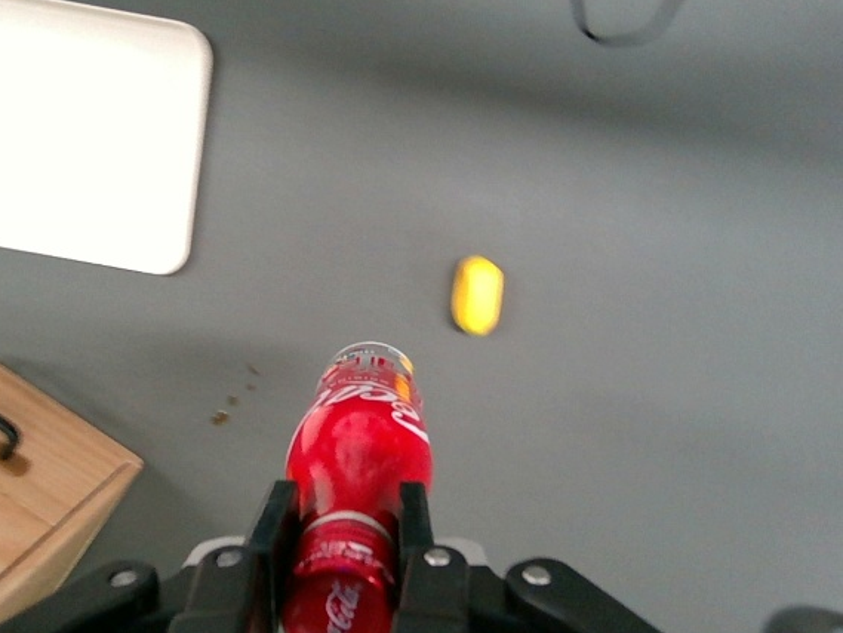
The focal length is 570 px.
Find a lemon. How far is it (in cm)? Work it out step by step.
Pixel: (476, 295)
Edge pixels: (473, 334), (481, 255)
Apparent size = sqrt((481 - 473)^2 + (334 - 255)^2) = 79 px
Actual size: about 8.4 cm
Depth = focal length * actual size / apparent size = 570 * 8.4 / 79 = 60.6 cm
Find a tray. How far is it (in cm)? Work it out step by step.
Pixel: (45, 125)
Edge pixels: (18, 249), (62, 0)
Apparent size = sqrt((62 - 18)^2 + (249 - 0)^2) = 253 px
Actual size: about 27.2 cm
Depth = focal length * actual size / apparent size = 570 * 27.2 / 253 = 61.3 cm
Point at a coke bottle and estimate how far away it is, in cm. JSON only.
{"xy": [354, 510], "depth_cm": 14.4}
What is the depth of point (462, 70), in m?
0.60
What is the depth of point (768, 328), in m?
0.65
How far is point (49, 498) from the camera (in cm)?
54.8
